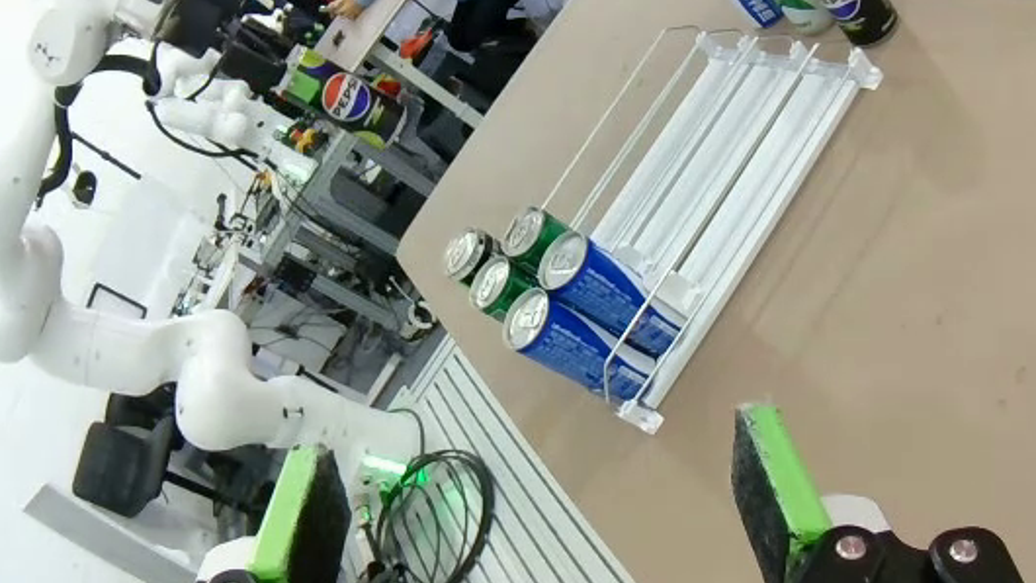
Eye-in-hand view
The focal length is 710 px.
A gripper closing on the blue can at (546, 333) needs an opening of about 4.6cm.
